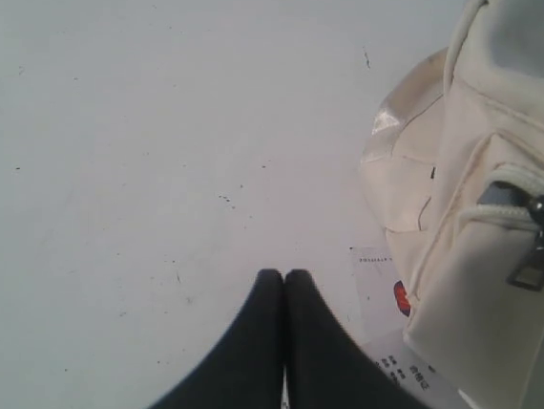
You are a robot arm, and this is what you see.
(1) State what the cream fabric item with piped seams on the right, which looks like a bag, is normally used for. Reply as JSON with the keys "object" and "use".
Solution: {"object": "cream fabric bag", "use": "holding and carrying belongings"}
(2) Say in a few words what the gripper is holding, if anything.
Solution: Nothing; the fingers look closed and empty.
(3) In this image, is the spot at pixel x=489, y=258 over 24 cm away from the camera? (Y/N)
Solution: N.
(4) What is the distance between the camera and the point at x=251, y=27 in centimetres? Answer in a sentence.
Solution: I'd estimate 49.2 cm.
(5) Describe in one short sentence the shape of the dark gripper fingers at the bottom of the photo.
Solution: Together they form a dark wedge that narrows toward the top, with a thin line down the middle.
